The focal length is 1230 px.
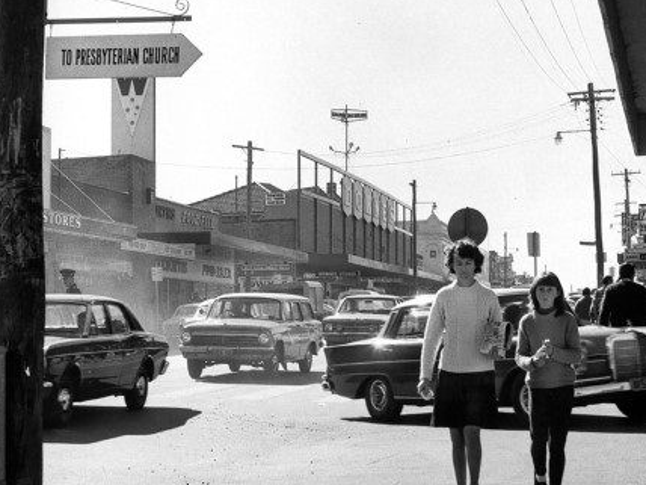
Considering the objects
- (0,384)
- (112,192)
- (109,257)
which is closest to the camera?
(0,384)

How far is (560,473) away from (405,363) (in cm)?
674

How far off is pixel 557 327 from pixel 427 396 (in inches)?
40.9

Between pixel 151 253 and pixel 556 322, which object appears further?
pixel 151 253

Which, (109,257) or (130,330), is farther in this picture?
(109,257)

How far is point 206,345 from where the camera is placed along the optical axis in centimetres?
2264

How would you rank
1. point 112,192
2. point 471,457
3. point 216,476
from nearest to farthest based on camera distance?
point 471,457, point 216,476, point 112,192

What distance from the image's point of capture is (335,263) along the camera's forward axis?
213 ft

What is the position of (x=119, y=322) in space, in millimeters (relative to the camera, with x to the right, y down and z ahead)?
(-2656, 1047, 16164)

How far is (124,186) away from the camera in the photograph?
54.7 meters

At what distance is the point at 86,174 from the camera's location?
5542 cm

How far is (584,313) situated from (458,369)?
62.1 feet

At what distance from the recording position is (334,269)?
70.2m

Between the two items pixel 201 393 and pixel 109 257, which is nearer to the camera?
pixel 201 393

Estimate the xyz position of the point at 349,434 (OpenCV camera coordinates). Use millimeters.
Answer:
(298, 2163, 13923)

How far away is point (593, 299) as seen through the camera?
91.2ft

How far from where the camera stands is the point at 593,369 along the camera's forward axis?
1349 cm

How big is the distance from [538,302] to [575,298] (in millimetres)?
27911

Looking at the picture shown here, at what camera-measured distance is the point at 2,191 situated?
20.3 feet

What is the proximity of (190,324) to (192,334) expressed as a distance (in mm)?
246

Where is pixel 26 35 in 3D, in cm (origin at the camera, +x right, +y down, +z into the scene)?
(-150, -104, 624)

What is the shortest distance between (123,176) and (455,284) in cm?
4756

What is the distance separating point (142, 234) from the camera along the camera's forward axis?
4900 cm
